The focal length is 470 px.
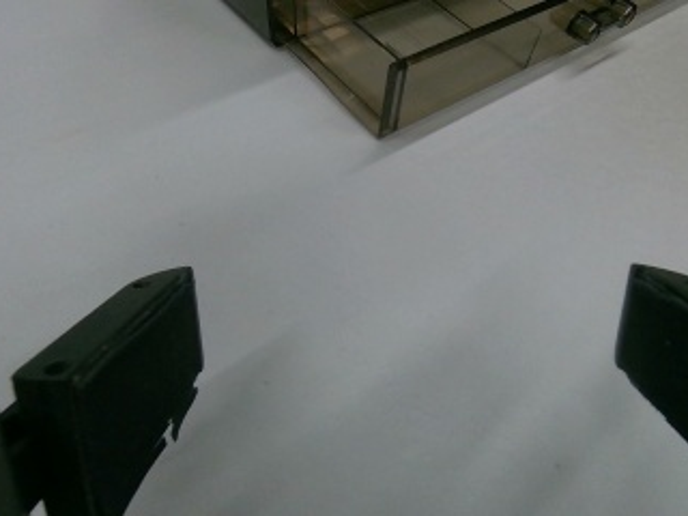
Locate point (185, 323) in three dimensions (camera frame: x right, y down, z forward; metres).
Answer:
(-0.028, 0.012, 0.083)

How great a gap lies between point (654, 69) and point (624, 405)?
163 millimetres

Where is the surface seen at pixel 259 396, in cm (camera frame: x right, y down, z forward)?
(-2.1, 3.5, 11.7)

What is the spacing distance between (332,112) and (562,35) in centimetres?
10.6

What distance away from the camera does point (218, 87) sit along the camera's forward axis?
184mm

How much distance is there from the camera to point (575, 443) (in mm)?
112

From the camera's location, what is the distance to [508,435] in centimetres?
11.3

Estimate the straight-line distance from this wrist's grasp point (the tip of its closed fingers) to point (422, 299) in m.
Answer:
0.023

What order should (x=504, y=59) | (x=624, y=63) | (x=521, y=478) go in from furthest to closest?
(x=624, y=63), (x=504, y=59), (x=521, y=478)

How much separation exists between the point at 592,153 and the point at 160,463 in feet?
0.563

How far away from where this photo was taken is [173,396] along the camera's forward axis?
0.079 m

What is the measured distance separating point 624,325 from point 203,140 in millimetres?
142

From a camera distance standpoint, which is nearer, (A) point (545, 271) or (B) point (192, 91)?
(A) point (545, 271)

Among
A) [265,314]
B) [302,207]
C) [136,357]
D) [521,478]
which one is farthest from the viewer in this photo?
[302,207]

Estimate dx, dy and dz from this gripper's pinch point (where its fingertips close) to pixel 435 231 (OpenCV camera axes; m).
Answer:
(0.016, -0.016, 0.034)

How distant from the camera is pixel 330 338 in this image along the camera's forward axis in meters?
0.126

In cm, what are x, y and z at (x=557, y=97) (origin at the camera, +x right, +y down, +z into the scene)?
(8.8, -6.6, 18.8)

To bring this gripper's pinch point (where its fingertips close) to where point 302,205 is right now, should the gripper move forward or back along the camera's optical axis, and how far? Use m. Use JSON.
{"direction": "forward", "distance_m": 0.039}

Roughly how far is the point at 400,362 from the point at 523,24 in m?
0.134

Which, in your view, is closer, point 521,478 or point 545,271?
point 521,478

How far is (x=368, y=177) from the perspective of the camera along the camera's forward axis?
6.28 inches

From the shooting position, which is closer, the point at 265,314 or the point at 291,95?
the point at 265,314

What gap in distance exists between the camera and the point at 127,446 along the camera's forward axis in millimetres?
67

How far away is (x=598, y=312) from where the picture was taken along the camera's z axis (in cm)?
13.2

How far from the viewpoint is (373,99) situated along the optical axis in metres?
0.170

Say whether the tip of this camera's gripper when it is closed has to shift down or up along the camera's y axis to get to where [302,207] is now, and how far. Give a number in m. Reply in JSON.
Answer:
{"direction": "up", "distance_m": 0.024}

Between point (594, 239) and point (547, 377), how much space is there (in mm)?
53
